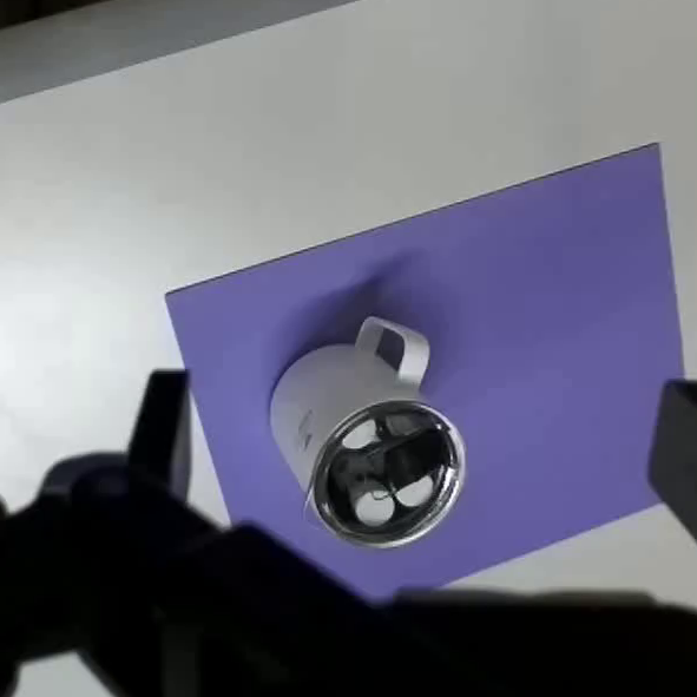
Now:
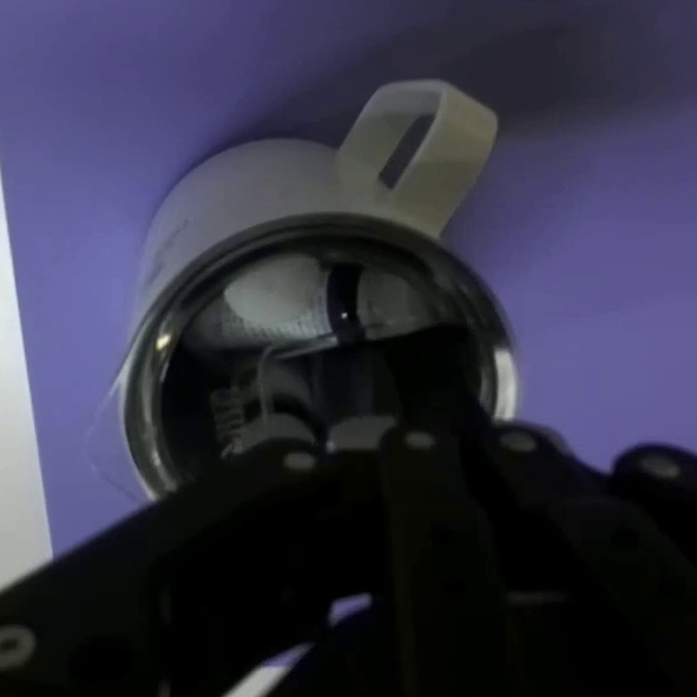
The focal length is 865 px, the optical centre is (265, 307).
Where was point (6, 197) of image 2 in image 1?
[197, 408]
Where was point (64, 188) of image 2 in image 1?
[224, 396]
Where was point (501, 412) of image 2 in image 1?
[461, 458]
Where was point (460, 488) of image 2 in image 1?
on the gripper
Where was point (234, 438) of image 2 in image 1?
[355, 497]
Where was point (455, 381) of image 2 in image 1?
[438, 451]
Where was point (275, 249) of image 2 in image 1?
[359, 420]
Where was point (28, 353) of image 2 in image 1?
[219, 481]
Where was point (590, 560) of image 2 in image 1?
on the gripper
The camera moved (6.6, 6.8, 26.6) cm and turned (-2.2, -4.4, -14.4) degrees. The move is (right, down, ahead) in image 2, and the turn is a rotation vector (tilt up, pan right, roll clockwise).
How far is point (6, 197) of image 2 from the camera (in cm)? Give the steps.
Match in image 1: (197, 408)
Lens distortion: small
With the camera's turn undone = (197, 408) rotated by (2.2, 4.4, 14.4) degrees = (244, 363)
Shift in x = 244 - 6 = 238 px
Pixels from centre = 244 - 265 = -21 px
Depth = (focal length * move right - pixels from centre * move ahead) / shift = (865 * 6.6 - (-21) * 26.6) / 238 = (5709 - (-558.6)) / 238 = 6267.6 / 238 = 26.3 cm
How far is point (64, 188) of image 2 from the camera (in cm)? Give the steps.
Match in image 1: (224, 396)
Lens distortion: small
With the camera's turn undone = (224, 396) rotated by (2.2, 4.4, 14.4) degrees = (273, 358)
Shift in x = 273 - 64 = 209 px
Pixels from centre = 273 - 265 = 8 px
Depth = (focal length * move right - pixels from centre * move ahead) / shift = (865 * 6.6 - 8 * 26.6) / 209 = (5709 - 212.8) / 209 = 5496.2 / 209 = 26.3 cm
